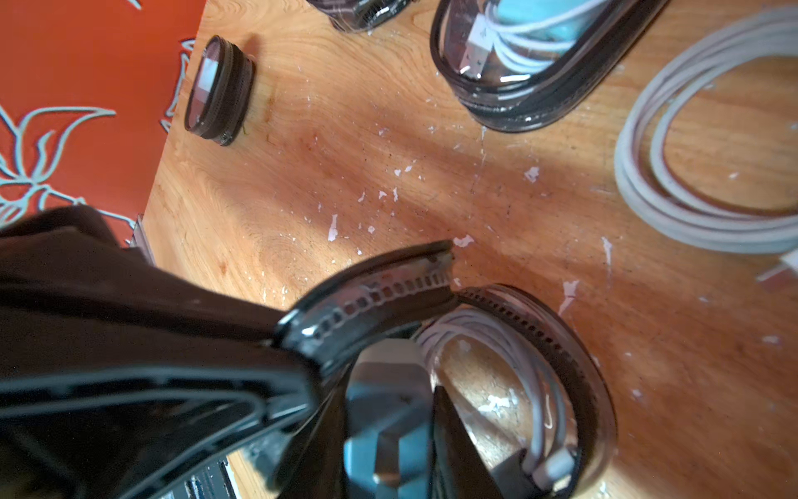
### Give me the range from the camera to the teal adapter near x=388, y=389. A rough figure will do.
8 centimetres

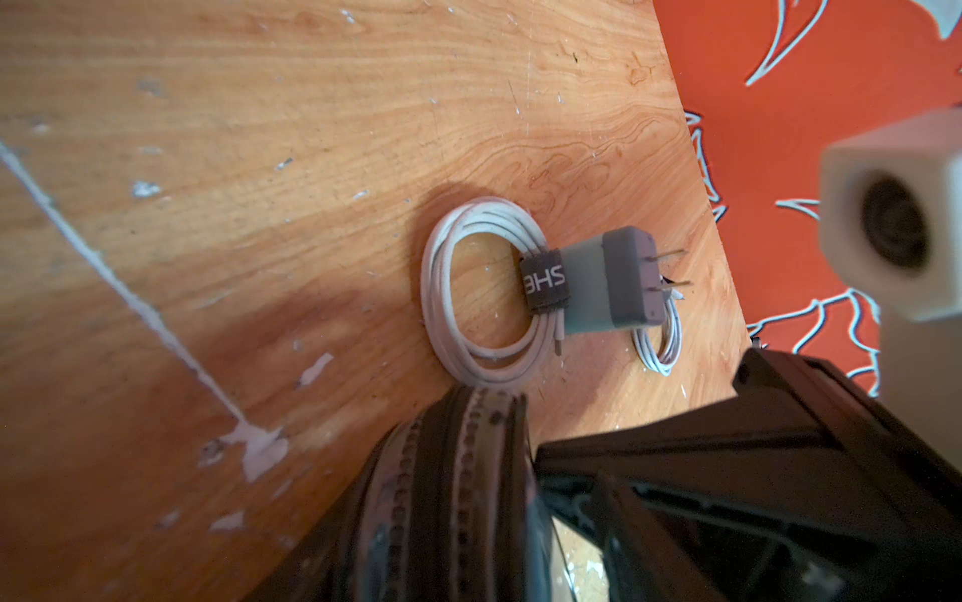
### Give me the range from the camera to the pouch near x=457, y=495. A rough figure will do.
7 centimetres

